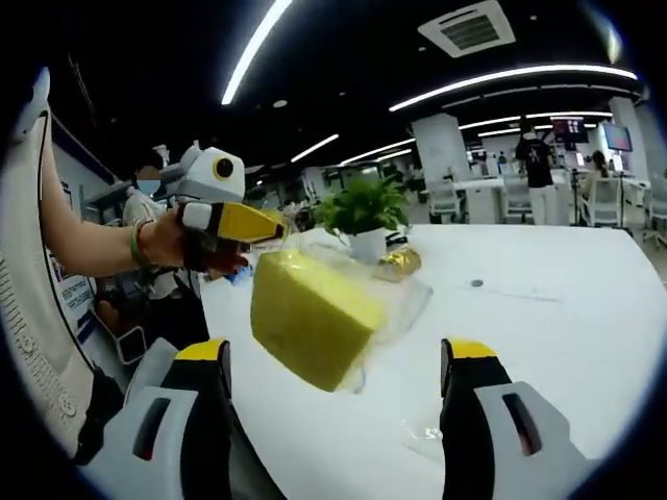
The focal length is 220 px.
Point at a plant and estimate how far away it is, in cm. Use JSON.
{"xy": [369, 205], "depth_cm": 76.9}
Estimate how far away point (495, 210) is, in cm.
244.3
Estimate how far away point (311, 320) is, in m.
0.114
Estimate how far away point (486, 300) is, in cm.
40.9
